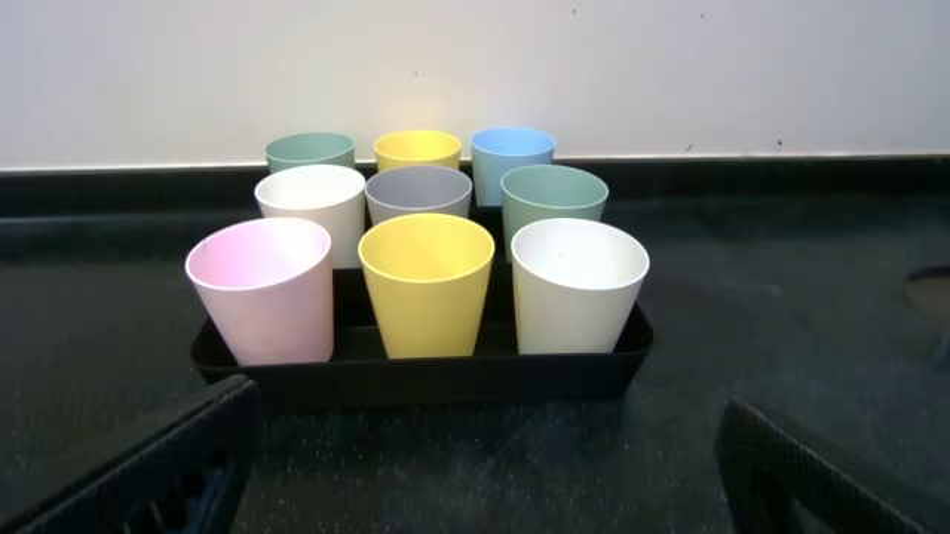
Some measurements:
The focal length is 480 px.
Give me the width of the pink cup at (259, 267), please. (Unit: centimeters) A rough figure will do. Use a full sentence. The pink cup at (259, 267) is approximately 7 centimeters in width.
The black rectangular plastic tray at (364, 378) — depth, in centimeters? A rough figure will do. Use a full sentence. The black rectangular plastic tray at (364, 378) is at a depth of 26 centimeters.
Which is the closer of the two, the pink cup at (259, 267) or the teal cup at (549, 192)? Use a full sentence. Checking the pink cup at (259, 267) against the teal cup at (549, 192), the one with less depth is the pink cup.
